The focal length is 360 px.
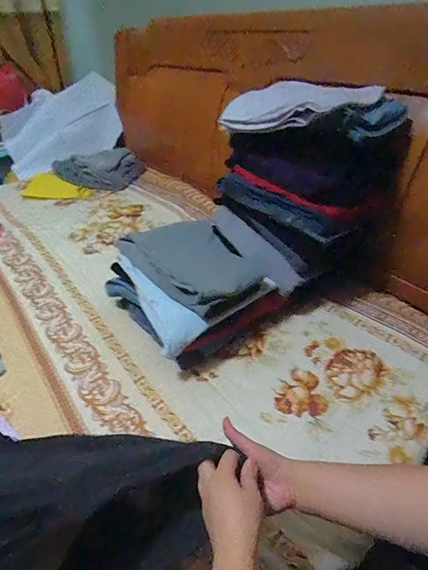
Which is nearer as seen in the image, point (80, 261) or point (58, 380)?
point (58, 380)

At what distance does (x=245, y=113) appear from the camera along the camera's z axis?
2.840 feet

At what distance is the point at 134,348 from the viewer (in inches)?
32.03

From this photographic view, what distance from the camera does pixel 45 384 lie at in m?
0.739

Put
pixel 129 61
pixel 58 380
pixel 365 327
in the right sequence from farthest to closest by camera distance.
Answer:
1. pixel 129 61
2. pixel 365 327
3. pixel 58 380

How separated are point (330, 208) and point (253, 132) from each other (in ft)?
0.833

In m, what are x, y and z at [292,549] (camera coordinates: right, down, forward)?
(0.112, 0.377, 0.510)

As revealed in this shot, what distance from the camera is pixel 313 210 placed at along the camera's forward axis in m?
0.817

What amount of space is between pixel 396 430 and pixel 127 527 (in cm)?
47.2

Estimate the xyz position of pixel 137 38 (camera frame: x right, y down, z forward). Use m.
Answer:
(-0.292, -0.947, 1.376)

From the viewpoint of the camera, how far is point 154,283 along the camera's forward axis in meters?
0.791

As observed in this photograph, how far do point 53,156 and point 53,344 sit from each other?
4.157 feet

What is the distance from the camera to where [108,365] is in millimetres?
770

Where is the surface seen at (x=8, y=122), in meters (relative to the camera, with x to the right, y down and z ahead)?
(-1.045, -0.827, 1.828)

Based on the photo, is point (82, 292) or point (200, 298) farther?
point (82, 292)

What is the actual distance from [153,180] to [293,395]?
43.78 inches

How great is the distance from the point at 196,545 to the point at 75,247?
906 millimetres

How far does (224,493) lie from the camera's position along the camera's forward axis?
16.21 inches

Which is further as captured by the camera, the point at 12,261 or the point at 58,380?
the point at 12,261

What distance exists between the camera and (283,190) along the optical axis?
0.812 metres

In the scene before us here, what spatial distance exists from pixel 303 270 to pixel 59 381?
588 millimetres

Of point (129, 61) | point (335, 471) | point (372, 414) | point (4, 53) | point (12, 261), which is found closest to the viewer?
point (335, 471)

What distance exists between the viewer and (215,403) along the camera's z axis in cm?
69.2
